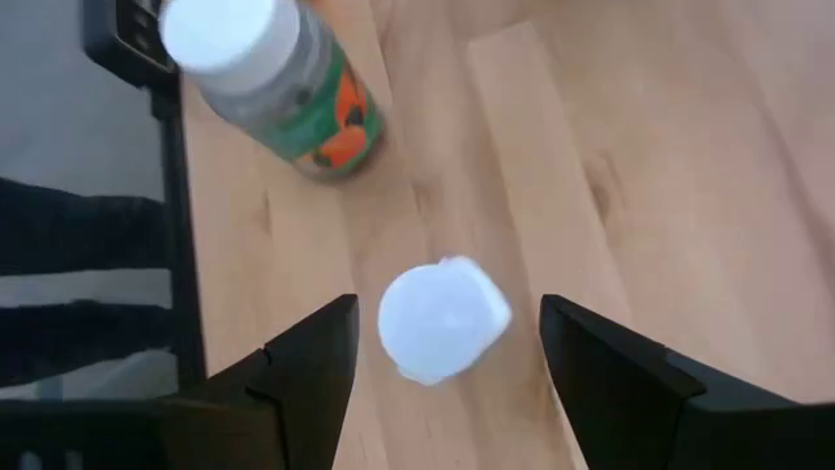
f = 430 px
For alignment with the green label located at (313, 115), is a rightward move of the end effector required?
no
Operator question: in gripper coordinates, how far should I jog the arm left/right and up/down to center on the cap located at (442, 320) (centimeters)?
The alignment correction needed for the cap located at (442, 320) in gripper coordinates is 0.1 cm to the left and 2.3 cm down.
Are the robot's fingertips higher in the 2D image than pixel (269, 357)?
Yes.
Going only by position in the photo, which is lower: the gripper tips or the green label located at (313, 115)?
The gripper tips are lower in the photo.
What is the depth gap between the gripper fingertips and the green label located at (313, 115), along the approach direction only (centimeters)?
Something like 10.1 cm.
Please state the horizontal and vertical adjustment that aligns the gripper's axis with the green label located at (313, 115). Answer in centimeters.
You'd move 5.6 cm to the left and 4.0 cm up.
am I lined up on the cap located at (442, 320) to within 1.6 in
yes
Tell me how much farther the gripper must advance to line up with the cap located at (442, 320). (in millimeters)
That'd be 31 mm.
